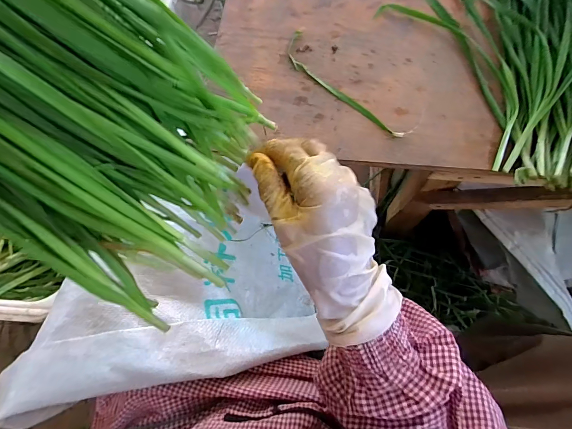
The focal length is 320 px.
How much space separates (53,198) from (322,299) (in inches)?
6.45

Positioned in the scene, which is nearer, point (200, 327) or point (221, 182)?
point (221, 182)

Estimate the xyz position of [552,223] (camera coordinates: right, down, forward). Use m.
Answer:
(0.484, 0.016, 0.558)

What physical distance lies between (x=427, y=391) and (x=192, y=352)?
23.0 cm

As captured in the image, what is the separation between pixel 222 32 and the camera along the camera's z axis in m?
0.429

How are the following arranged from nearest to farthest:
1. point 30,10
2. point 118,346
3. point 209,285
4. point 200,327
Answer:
1. point 30,10
2. point 118,346
3. point 200,327
4. point 209,285

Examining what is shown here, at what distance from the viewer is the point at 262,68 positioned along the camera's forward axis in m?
0.407

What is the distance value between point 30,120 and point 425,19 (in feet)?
1.446

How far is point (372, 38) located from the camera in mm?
403

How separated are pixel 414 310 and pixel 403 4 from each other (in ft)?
1.275

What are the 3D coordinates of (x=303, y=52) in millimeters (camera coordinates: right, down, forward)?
(24, -208, 407)

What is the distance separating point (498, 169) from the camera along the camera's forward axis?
0.333 m

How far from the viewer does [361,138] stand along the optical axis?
36.8cm

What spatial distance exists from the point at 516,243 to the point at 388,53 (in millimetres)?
311

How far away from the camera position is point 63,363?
31.1 centimetres

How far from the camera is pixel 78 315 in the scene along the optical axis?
33.1 centimetres

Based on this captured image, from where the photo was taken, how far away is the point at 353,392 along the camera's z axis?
0.231 m

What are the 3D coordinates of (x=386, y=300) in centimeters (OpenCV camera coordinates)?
(6.9, 5.8, 21.5)

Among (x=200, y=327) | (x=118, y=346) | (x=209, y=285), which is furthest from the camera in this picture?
(x=209, y=285)

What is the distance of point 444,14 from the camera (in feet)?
1.317

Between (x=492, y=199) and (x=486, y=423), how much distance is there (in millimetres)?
283

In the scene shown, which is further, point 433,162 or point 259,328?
point 259,328

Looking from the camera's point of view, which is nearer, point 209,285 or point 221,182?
point 221,182
